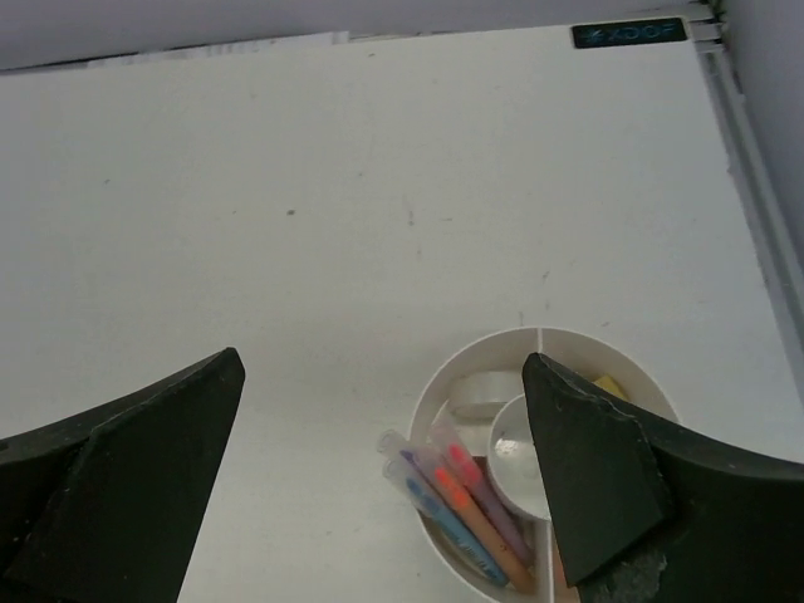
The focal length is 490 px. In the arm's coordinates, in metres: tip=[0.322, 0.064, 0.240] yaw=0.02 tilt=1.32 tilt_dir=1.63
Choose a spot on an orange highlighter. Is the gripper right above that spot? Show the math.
Orange highlighter: at (431, 464)
Where the gripper would land: (428, 440)
Offset right in the image: about 0.003 m
Offset up in the image: about -0.014 m
Image right, in the arm's axes = (cos(yaw), sin(yaw)) = (cos(0.02), sin(0.02)) = (1.000, 0.020)
Image up, in the arm's axes = (-sin(yaw), cos(yaw)) = (-0.020, 1.000)
Move = offset right * image right + offset up * image up = 0.003 * (1.000, 0.020) + (-0.014) * (-0.020, 1.000) = (0.003, -0.014) m
Target = tip + move = (0.322, 0.064) + (0.003, -0.014) = (0.325, 0.050) m
Length of the move = sqrt(0.003^2 + (-0.014)^2) = 0.014 m
Lined up (within 0.02 m)? 0.014 < 0.02, so yes
